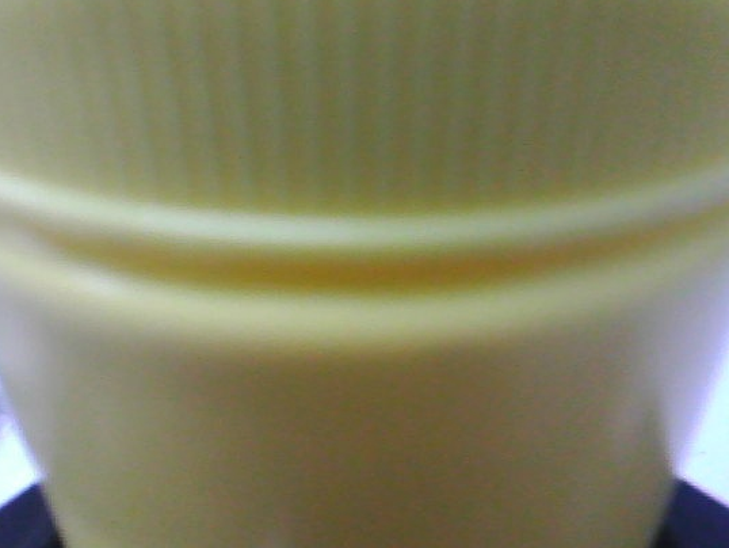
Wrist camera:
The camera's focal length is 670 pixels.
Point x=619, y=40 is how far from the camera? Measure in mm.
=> 229 millimeters
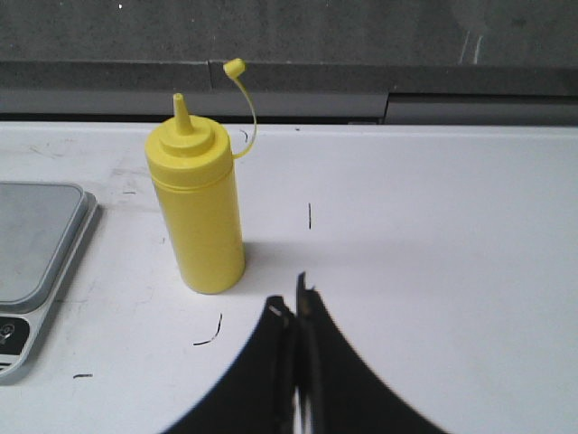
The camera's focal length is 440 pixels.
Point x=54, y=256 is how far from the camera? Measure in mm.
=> 408 millimeters
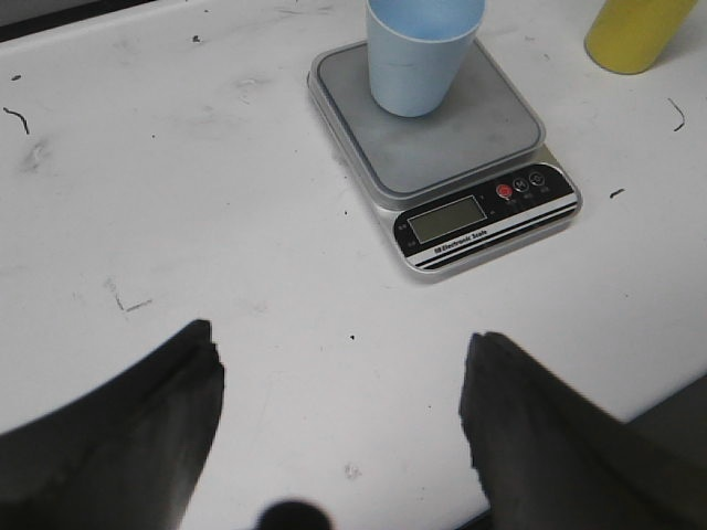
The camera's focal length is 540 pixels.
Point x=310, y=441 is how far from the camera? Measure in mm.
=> 328 millimeters
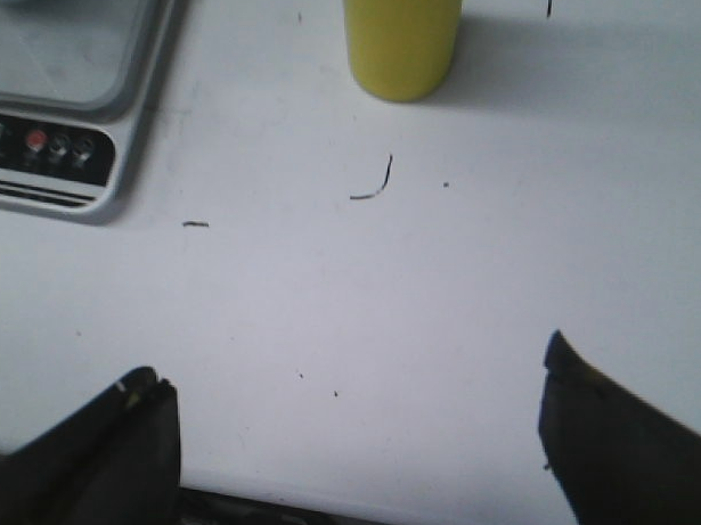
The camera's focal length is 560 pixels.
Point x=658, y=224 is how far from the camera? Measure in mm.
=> 313 millimeters
